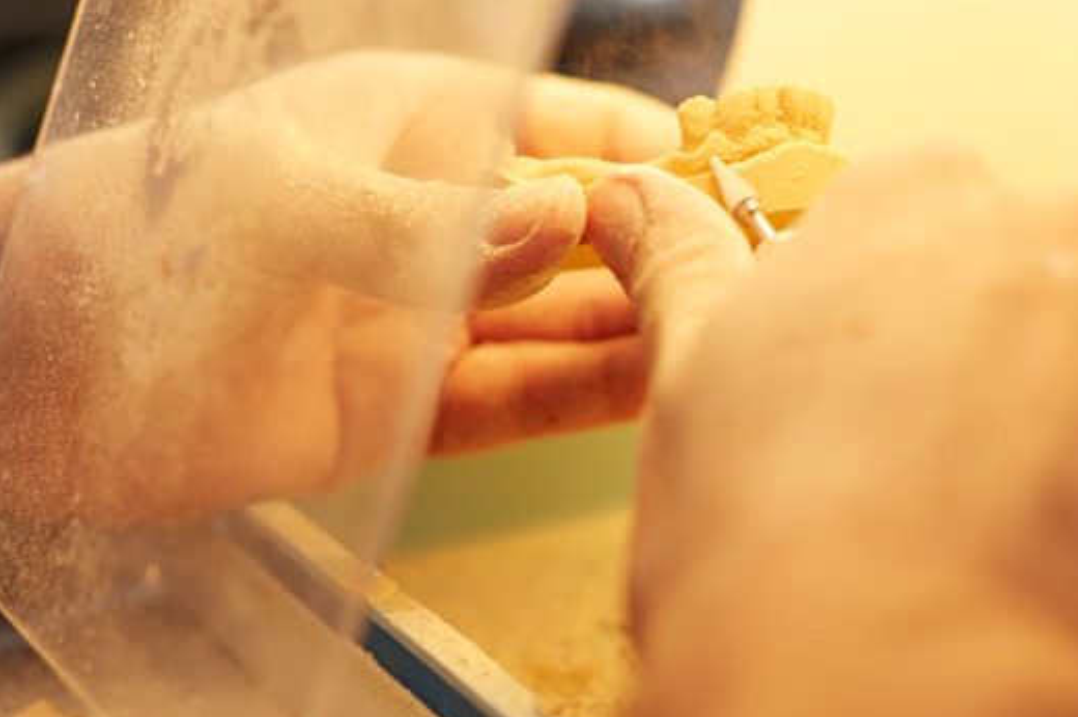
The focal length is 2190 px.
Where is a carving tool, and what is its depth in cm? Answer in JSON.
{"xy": [743, 204], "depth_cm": 38.8}
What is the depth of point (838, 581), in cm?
27.9
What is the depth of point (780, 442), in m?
0.294
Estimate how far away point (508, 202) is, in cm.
38.4
